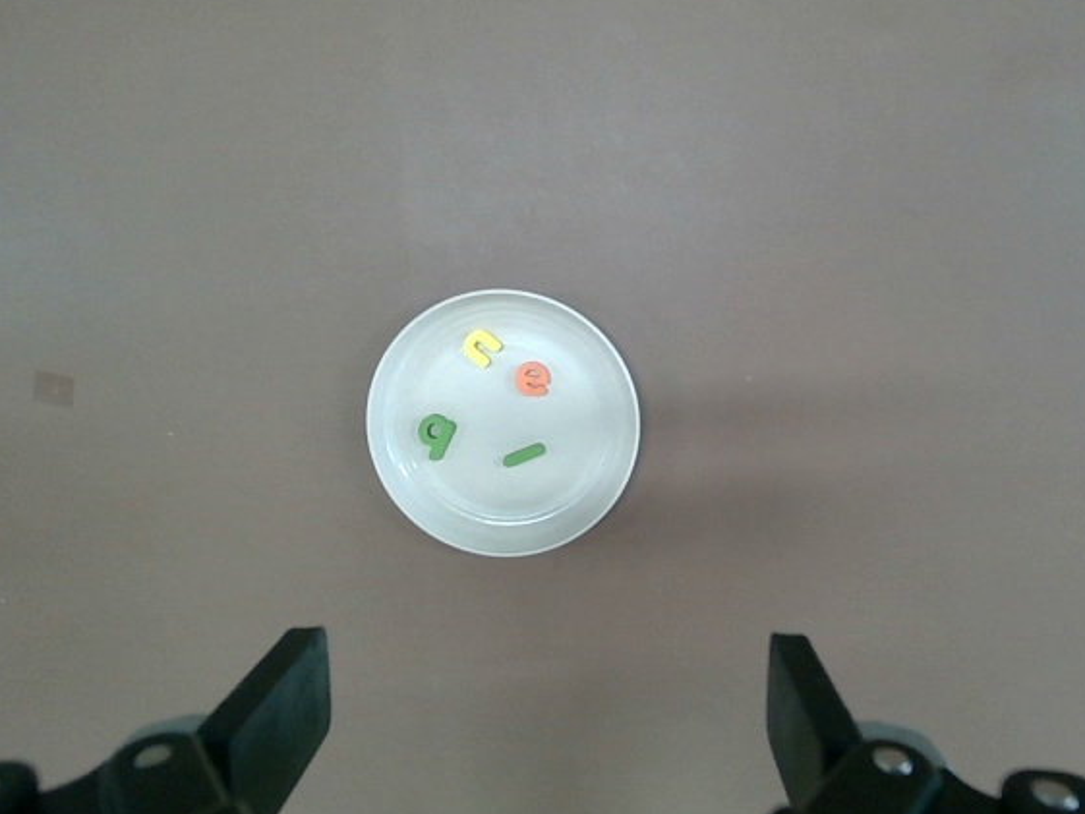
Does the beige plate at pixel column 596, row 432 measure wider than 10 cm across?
yes
